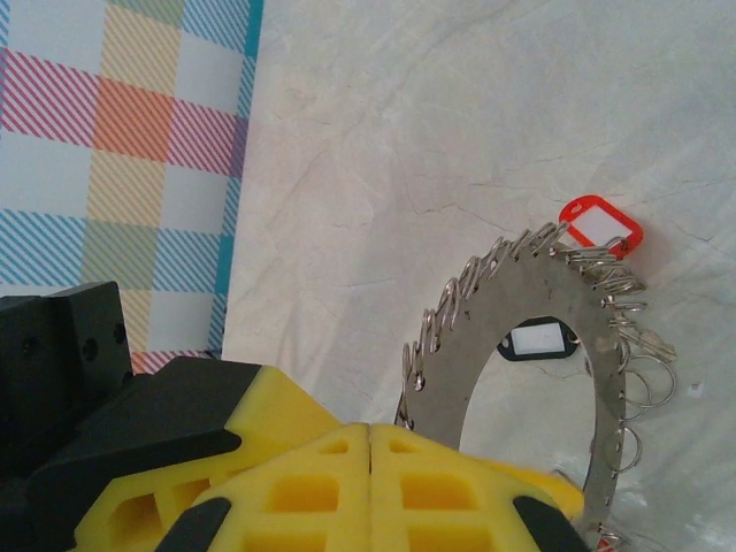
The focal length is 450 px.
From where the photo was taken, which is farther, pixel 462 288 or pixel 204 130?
pixel 204 130

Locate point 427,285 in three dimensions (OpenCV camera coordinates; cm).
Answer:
(4.4, 0.6, 30.7)

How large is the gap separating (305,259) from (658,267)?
30.6 centimetres

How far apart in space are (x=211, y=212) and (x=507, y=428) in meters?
0.531

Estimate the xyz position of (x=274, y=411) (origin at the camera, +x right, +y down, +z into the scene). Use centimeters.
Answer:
(-2.1, 3.1, 10.5)

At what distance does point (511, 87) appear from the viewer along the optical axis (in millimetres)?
263

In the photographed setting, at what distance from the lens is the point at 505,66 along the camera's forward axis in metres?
0.268

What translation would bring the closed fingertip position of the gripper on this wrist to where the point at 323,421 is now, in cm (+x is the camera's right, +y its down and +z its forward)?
(-1.2, 0.2, 2.3)

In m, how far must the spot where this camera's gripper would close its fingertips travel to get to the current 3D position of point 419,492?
0.022

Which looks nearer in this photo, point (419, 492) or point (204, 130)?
point (419, 492)

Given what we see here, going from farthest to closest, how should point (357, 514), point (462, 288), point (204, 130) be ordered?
point (204, 130)
point (462, 288)
point (357, 514)

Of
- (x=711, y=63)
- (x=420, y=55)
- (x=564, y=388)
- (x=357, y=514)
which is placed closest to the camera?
(x=357, y=514)

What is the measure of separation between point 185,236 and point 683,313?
23.39 inches

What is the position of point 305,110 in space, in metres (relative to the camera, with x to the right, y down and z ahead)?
(-0.058, -0.169, 0.458)

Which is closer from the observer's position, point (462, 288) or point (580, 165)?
point (462, 288)

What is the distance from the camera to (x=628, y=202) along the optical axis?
8.18 inches

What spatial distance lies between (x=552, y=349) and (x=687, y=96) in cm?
12.6

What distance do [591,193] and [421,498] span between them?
198mm

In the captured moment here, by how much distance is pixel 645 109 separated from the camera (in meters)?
0.205

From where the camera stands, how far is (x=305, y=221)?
1.456 ft

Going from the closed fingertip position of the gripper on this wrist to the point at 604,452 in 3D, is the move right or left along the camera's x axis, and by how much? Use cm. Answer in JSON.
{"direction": "right", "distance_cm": 10.0}

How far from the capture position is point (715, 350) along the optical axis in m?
0.178

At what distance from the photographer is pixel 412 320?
12.47 inches

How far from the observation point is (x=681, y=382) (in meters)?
0.187

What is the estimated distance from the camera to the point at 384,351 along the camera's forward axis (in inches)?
13.27

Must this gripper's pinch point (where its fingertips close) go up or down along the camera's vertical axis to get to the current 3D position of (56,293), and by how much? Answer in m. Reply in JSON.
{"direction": "up", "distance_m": 0.031}

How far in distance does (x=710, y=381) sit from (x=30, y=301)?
0.234m
